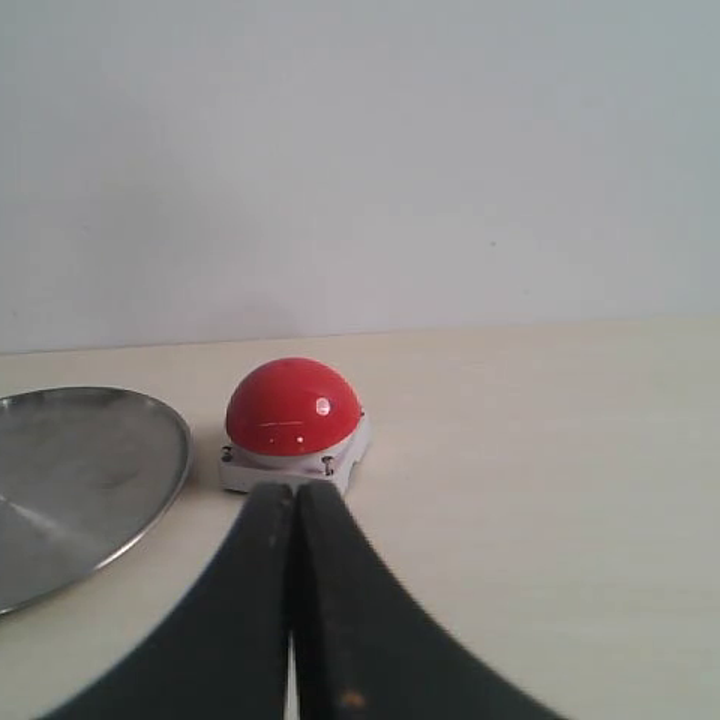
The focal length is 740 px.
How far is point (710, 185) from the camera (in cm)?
61.1
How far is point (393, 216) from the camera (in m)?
0.651
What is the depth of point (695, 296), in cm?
65.7
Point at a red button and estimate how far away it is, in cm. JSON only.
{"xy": [294, 405], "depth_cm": 46.5}
